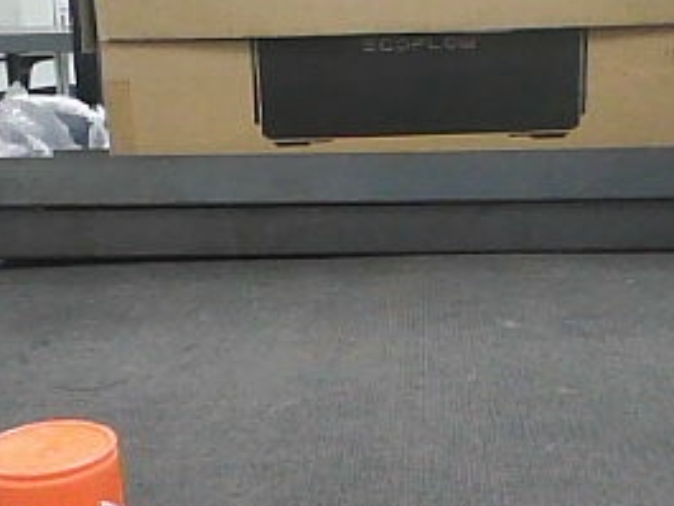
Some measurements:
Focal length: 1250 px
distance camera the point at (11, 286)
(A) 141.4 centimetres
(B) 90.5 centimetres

(B)

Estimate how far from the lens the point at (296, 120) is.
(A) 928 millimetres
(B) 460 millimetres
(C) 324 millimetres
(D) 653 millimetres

(A)

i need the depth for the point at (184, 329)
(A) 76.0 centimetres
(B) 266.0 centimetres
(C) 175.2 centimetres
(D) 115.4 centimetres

(A)

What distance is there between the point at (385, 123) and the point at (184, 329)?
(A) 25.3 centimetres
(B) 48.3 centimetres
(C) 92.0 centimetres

(A)

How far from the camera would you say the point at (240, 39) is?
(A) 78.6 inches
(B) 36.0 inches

(B)

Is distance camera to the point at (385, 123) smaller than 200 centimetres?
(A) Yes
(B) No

(A)

